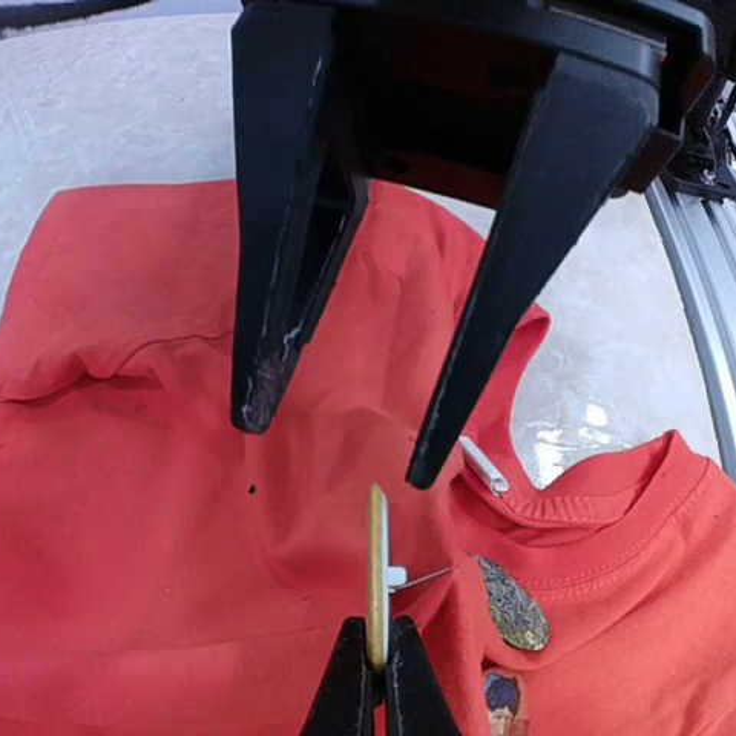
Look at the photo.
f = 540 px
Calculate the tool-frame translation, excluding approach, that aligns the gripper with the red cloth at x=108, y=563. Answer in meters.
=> left by 0.101 m; down by 0.060 m
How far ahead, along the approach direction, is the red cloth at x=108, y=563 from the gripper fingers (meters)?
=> 0.069 m
